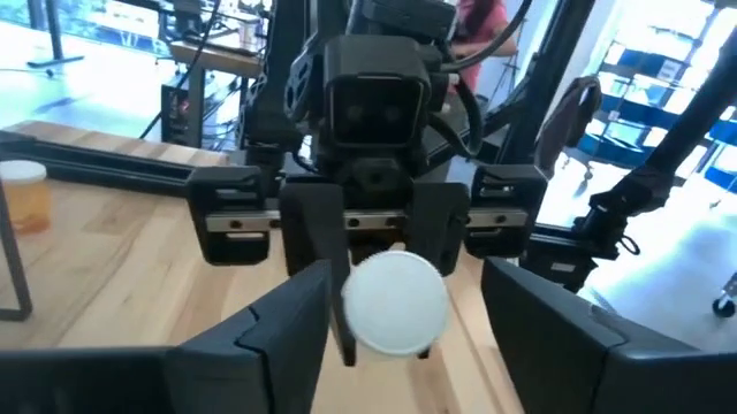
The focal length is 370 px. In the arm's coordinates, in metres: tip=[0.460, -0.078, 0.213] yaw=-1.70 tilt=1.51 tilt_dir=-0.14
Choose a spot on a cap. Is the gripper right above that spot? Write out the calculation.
Cap: at (395, 292)
Going straight down, the gripper lands: below the picture
Gap right in the picture ≈ -0.001 m
Gap up in the picture ≈ 0.004 m
Picture right, in the arm's axes = (cos(yaw), sin(yaw)) = (cos(-1.70), sin(-1.70)) = (-0.129, -0.992)
Picture up, in the arm's axes = (-sin(yaw), cos(yaw)) = (0.992, -0.129)
Move = gap right × picture right + gap up × picture up = -0.001 × (-0.129, -0.992) + 0.004 × (0.992, -0.129) = (0.004, 0.000) m
Goal = tip + move = (0.460, -0.078) + (0.004, 0.000) = (0.464, -0.078) m
Length of the move = √(0.004² + 0.000²) = 0.004 m
Lined up (within 0.02 m)? 0.004 < 0.02, so yes
